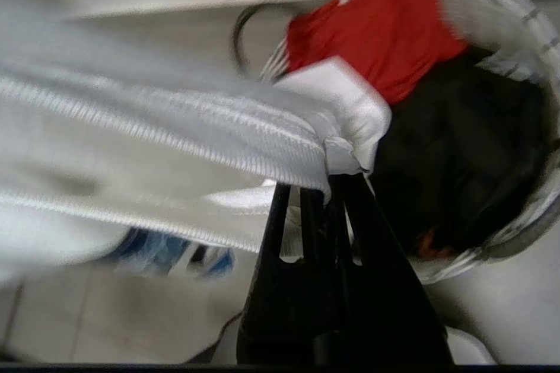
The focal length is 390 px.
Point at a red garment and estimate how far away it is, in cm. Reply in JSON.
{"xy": [387, 32], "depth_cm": 41.0}
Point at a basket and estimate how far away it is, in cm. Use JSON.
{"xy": [492, 15], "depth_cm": 40.7}
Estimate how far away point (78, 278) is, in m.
1.047
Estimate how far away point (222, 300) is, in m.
0.847
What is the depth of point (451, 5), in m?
0.436
